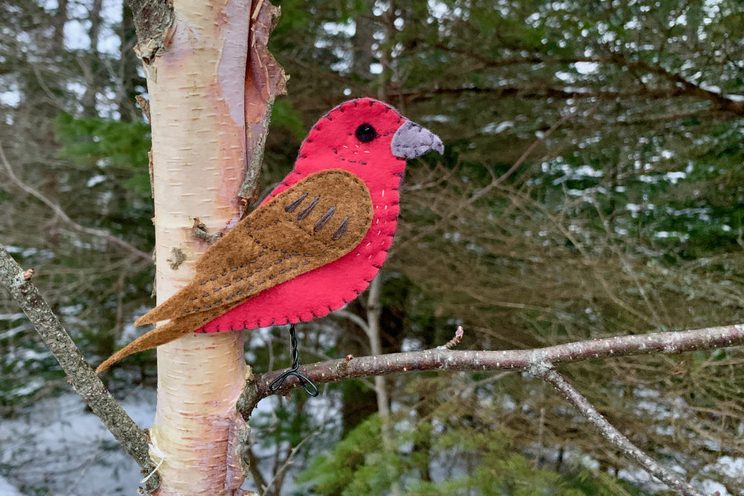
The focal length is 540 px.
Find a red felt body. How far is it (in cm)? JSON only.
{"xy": [376, 240], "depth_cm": 17.3}
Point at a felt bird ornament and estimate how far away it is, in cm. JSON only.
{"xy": [301, 232], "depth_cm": 16.2}
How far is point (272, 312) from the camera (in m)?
0.17
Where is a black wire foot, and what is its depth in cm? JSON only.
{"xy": [294, 370], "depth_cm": 17.0}
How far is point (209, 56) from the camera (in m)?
0.16
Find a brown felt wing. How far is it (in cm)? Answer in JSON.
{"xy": [275, 245], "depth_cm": 16.2}
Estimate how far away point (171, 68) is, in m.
0.16
